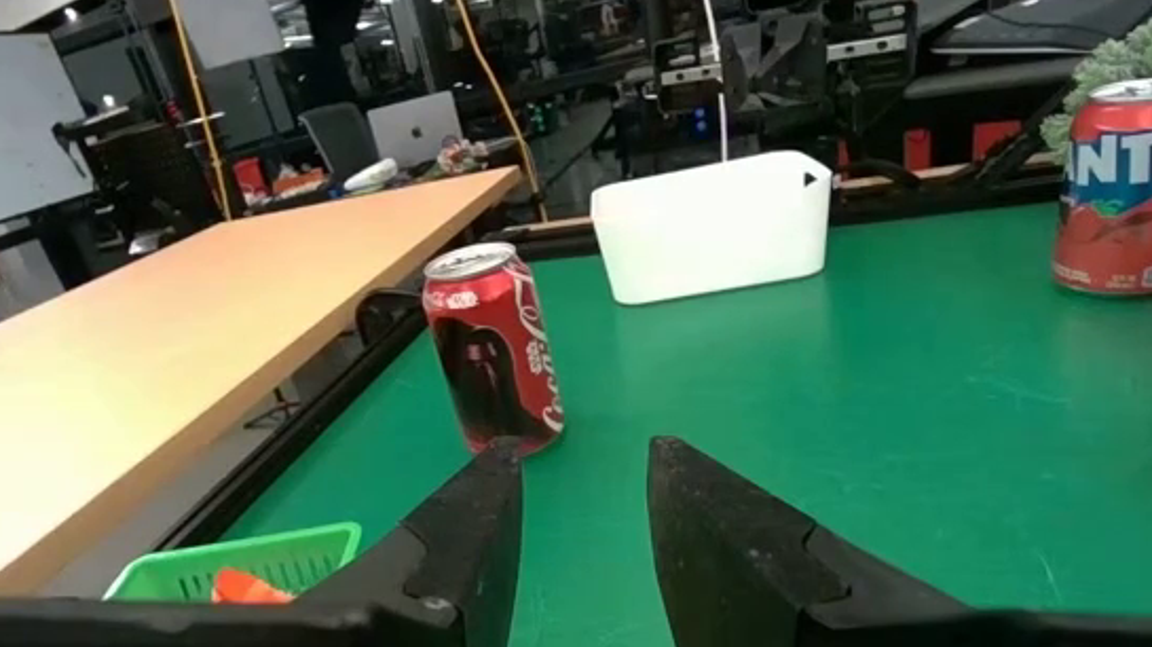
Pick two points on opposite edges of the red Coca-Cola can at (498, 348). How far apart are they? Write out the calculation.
Actual size: about 6.3 cm
Edges: (442, 363), (547, 337)
Size in pixels = sqrt((547 - 442)^2 + (363 - 337)^2) = 108 px
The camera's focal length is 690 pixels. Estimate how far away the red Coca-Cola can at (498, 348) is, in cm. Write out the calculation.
Depth = focal length * actual size / size in pixels = 690 * 6.3 / 108 = 40.2 cm
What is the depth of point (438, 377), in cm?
56.1
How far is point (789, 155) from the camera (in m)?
0.626
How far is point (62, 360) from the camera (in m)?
0.817
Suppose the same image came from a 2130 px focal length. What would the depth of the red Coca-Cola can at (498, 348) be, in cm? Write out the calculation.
Depth = focal length * actual size / size in pixels = 2130 * 6.3 / 108 = 124.2 cm
